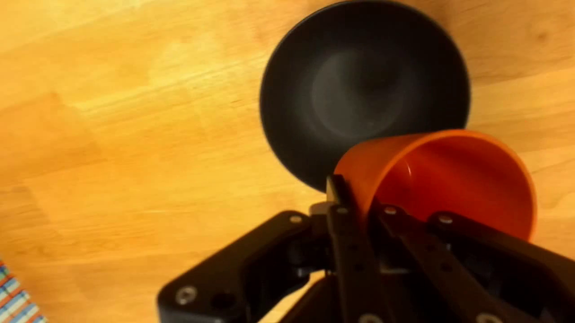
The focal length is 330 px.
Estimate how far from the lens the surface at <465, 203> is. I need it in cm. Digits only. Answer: 18.3
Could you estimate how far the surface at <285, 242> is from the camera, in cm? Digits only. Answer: 10.9
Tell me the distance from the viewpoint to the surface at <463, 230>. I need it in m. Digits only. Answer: 0.113
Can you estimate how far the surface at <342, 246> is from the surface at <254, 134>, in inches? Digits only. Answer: 11.7
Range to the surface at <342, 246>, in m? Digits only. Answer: 0.097
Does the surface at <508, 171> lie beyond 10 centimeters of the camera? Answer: yep
